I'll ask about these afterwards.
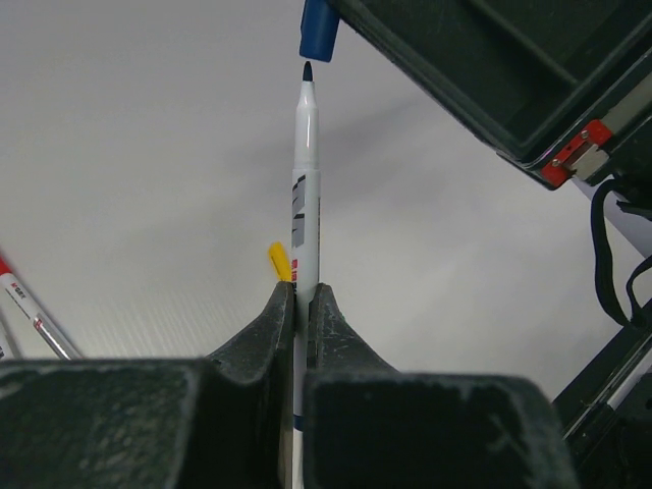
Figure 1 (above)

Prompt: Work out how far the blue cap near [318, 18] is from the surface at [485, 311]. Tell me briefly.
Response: About 363mm.

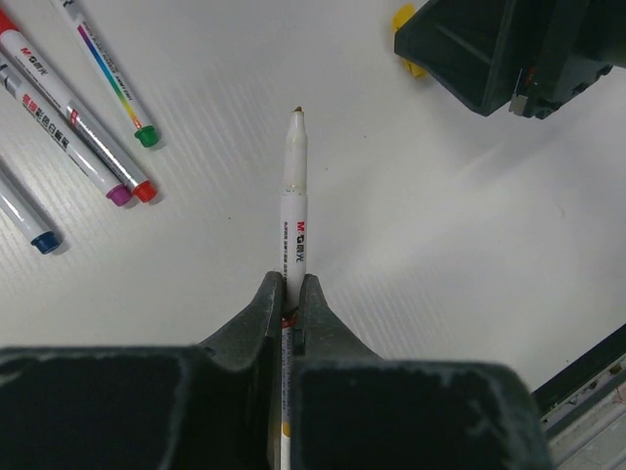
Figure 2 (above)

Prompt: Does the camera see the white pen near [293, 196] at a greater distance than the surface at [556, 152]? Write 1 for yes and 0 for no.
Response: 0

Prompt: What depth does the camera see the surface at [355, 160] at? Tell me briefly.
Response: Maybe 226mm.

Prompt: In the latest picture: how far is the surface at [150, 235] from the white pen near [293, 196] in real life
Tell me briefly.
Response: About 103mm, straight-line.

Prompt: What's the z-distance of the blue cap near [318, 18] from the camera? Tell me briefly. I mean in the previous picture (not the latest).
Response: It's roughly 120mm from the lens.

